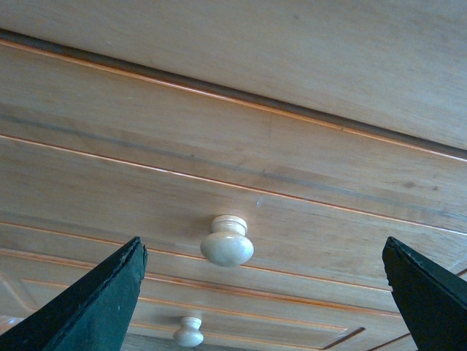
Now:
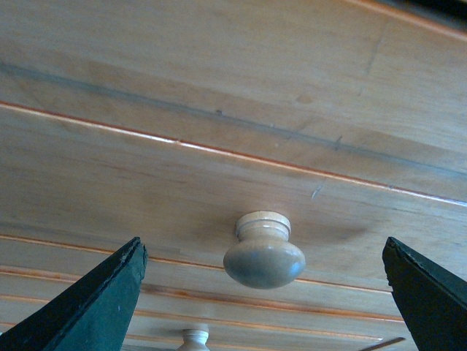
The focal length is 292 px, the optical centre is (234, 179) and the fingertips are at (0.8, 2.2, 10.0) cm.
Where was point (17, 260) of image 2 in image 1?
[59, 251]
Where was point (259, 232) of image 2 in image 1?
[224, 228]
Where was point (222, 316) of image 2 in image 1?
[211, 304]
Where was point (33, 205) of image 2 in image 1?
[78, 210]
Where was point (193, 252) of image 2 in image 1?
[183, 245]
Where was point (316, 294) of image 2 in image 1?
[280, 282]
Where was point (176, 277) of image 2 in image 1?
[173, 266]
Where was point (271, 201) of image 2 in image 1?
[231, 208]
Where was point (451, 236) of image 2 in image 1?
[359, 234]
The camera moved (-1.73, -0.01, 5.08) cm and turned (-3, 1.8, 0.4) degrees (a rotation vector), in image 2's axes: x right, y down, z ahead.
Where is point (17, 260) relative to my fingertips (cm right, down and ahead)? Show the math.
Same point in image 1: (59, 251)
Lens distortion: small
Corrected for the turn = (59, 251) rotated by (3, -1.8, -0.4) degrees = (49, 237)
Shift in x = 49 - 17 = 32 px
Pixels from centre = 49 - 234 = -185 px
Depth = (focal length × move right - pixels from centre × move ahead) / shift = (292 × (-1.73) - (-185) × 5.08) / 32 = (-505.16 - (-939.8)) / 32 = 434.64 / 32 = 13.6 cm
Right of the camera ≈ -10.3 cm
Down from the camera ≈ 3.9 cm
From the fingertips = (right, down, depth) - fingertips = (-10.3, 3.9, 13.6) - (0.8, 2.2, 10.0) = (-11.1, 1.7, 3.6) cm
Between the fingers? no
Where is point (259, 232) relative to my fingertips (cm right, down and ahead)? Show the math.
Same point in image 1: (224, 228)
Lens distortion: small
Corrected for the turn = (224, 228) rotated by (3, -1.8, -0.4) degrees = (215, 213)
Shift in x = 215 - 259 = -44 px
Pixels from centre = 215 - 234 = -19 px
Depth = (focal length × move right - pixels from centre × move ahead) / shift = (292 × (-1.73) - (-19) × 5.08) / (-44) = (-505.16 - (-96.52)) / (-44) = -408.64 / (-44) = 9.3 cm
Right of the camera = (x - centre x) × depth / focal length = (259 - 234) × 9.3 / 292 = 0.8 cm
Down from the camera = (y - centre y) × depth / focal length = (232 - 179) × 9.3 / 292 = 1.7 cm
From the fingertips = (right, down, depth) - fingertips = (0.8, 1.7, 9.3) - (0.8, 2.2, 10.0) = (0.0, -0.5, -0.7) cm
Between the fingers? yes
